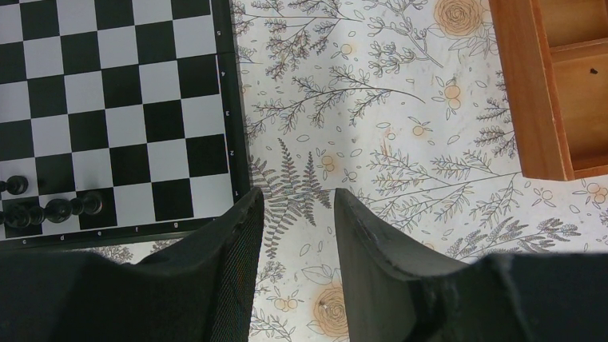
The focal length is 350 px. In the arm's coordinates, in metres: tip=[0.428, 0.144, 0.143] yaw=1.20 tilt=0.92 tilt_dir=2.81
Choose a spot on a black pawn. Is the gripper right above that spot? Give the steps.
Black pawn: pixel (17, 184)
Where the gripper would land: (309, 183)
Offset right in the image ≈ -0.234 m
Offset up in the image ≈ 0.000 m
Image right, in the arm's axes = (cos(yaw), sin(yaw)) = (cos(1.20), sin(1.20)) = (0.362, 0.932)
Image up, in the arm's axes = (-sin(yaw), cos(yaw)) = (-0.932, 0.362)
Move = offset right * image right + offset up * image up = -0.234 * (0.362, 0.932) + 0.000 * (-0.932, 0.362) = (-0.085, -0.218) m
Target = tip + move = (0.428, 0.144) + (-0.085, -0.218) = (0.343, -0.074) m
Distance to move = sqrt((-0.085)^2 + (-0.218)^2) = 0.234 m
Lined up (within 0.02 m)? 0.234 >= 0.02, so no
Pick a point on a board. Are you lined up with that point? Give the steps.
Board: pixel (101, 106)
Where the gripper would land: (309, 183)
Offset right in the image ≈ -0.168 m
Offset up in the image ≈ 0.062 m
Image right, in the arm's axes = (cos(yaw), sin(yaw)) = (cos(1.20), sin(1.20)) = (0.362, 0.932)
Image up, in the arm's axes = (-sin(yaw), cos(yaw)) = (-0.932, 0.362)
Move = offset right * image right + offset up * image up = -0.168 * (0.362, 0.932) + 0.062 * (-0.932, 0.362) = (-0.119, -0.134) m
Target = tip + move = (0.428, 0.144) + (-0.119, -0.134) = (0.309, 0.010) m
Distance to move = sqrt((-0.119)^2 + (-0.134)^2) = 0.179 m
Lined up (within 0.02 m)? 0.179 >= 0.02, so no
